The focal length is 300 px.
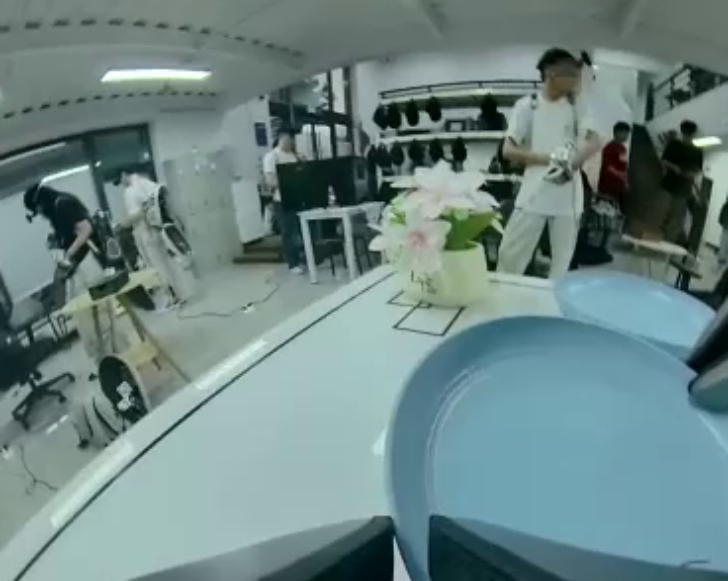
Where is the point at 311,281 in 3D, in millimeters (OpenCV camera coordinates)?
(-581, -107, 3408)

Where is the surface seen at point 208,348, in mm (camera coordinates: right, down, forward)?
(-1224, 406, 2241)

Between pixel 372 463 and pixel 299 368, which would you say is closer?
pixel 372 463

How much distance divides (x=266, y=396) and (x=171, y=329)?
10.142 feet

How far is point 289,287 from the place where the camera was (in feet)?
11.012

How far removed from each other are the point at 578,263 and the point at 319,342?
238.6 centimetres

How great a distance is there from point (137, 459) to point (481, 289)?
0.454 m

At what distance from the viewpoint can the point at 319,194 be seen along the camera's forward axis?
307.9cm

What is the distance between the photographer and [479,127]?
9.227ft

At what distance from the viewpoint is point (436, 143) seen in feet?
9.876

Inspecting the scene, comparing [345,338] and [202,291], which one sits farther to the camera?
[202,291]

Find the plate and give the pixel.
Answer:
(604, 455)

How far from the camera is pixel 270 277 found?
3.888 m

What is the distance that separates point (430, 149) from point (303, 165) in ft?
4.143

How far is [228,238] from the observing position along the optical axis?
5.111 meters

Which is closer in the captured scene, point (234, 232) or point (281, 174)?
point (281, 174)

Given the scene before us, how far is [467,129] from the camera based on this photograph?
290.0 cm

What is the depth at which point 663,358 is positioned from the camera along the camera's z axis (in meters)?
0.124
